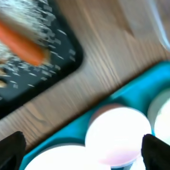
whats the distance gripper tips -> the pink bowl at (118,134)
Roughly is fine. Tell me briefly. Answer: I'd put it at 20 centimeters.
How far forward is the teal tray at (140,89), measured from the fingertips along where the gripper points? Roughly is fine. Tell me briefly. Answer: Still 19 centimeters.
i need the depth for the black tray at (27,89)
Roughly is fine. Tell me briefly. Answer: I'd estimate 26 centimeters.
How far is the teal tray at (140,89) displaced sideways from the gripper fingers? Roughly is fine. Tell me briefly. Answer: 11 centimeters right or so.
Measure the sideways offset of the black tray at (27,89) from the jaws. Roughly is fine. Tell me briefly. Answer: Roughly 10 centimeters left for the black tray at (27,89).
